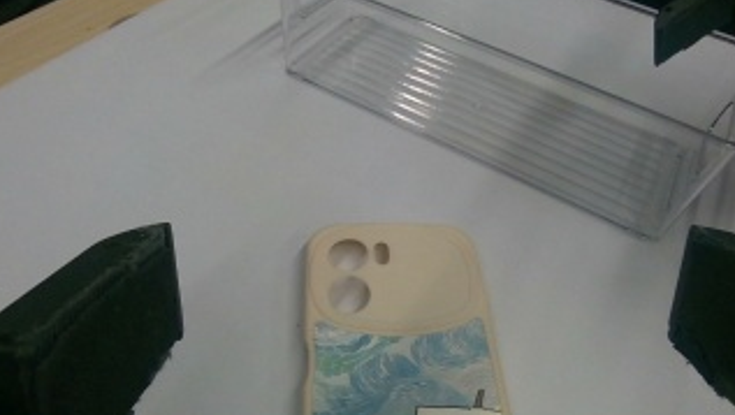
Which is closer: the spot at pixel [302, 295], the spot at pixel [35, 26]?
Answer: The spot at pixel [302, 295].
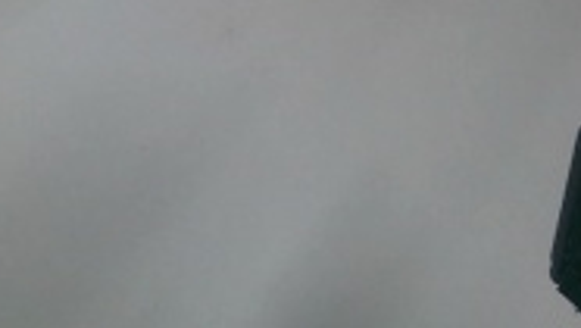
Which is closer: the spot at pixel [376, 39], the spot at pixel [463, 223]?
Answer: The spot at pixel [463, 223].
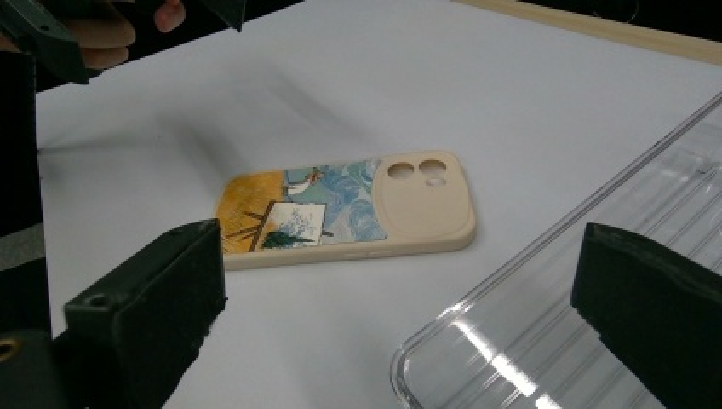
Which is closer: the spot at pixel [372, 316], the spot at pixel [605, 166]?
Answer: The spot at pixel [372, 316].
